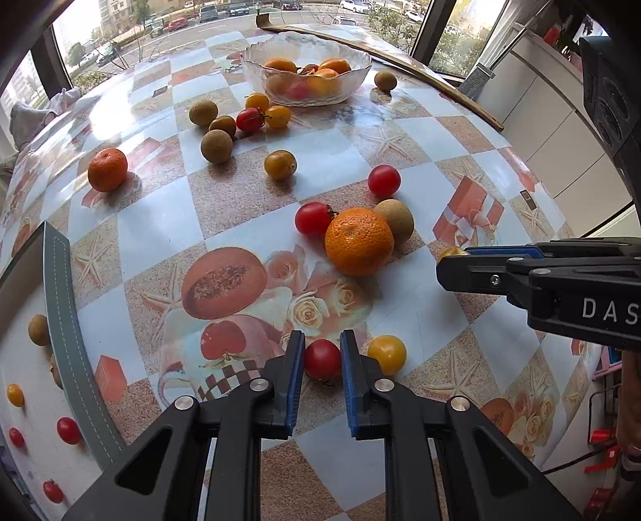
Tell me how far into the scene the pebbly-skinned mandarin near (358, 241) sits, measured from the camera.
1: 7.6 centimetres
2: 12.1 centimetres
2

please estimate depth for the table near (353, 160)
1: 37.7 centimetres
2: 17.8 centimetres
2

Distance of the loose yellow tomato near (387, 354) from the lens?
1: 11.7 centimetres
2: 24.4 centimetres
1

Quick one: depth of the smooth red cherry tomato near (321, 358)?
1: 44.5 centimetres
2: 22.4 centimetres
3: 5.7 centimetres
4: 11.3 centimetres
4

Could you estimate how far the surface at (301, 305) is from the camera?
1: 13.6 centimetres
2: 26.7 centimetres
1

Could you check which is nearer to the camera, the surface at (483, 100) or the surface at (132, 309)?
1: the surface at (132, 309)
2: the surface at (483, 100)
1

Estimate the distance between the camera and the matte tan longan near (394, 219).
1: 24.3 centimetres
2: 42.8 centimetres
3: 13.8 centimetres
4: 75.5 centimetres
3

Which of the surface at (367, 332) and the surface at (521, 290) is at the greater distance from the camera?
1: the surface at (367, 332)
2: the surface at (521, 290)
1

